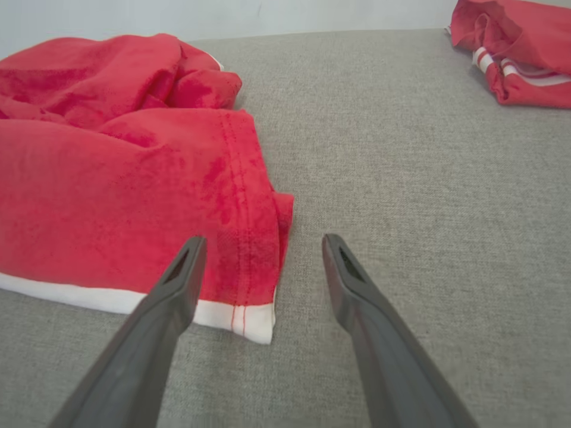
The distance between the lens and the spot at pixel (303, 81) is 9.5 inches.
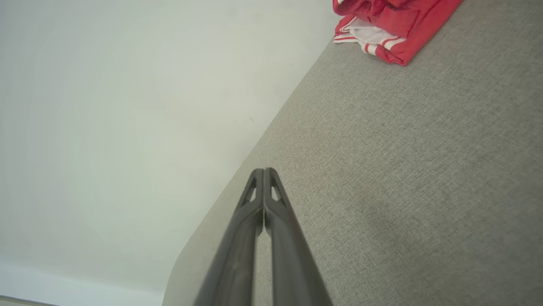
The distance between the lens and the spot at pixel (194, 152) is 25.6 inches.
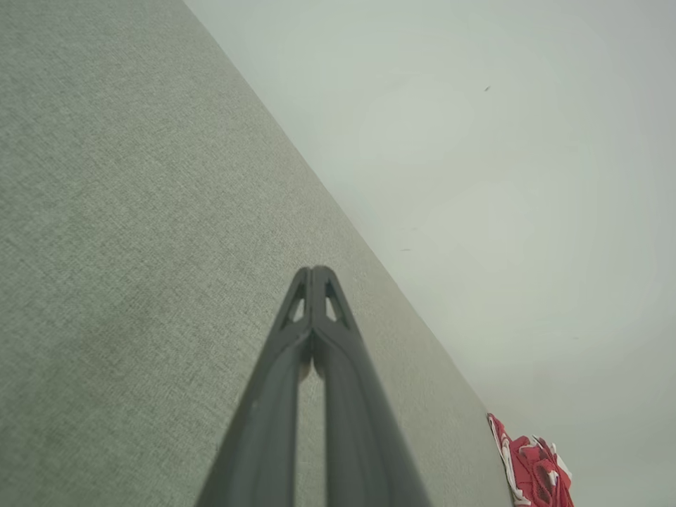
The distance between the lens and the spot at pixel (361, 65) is 20.2 inches.
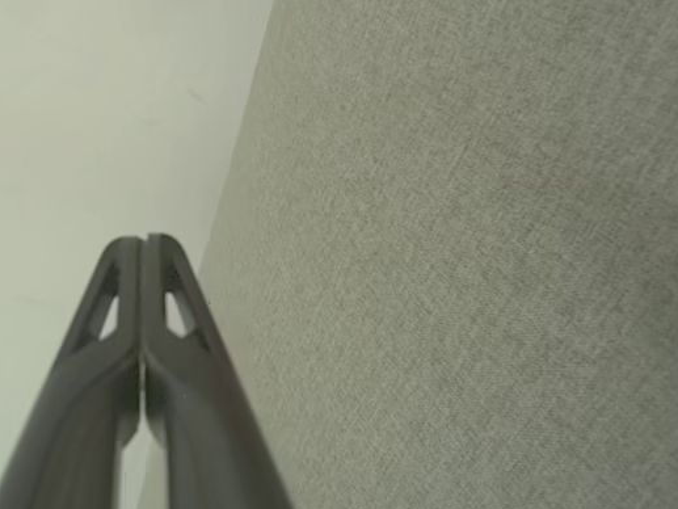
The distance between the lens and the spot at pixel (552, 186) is 7.0 inches.
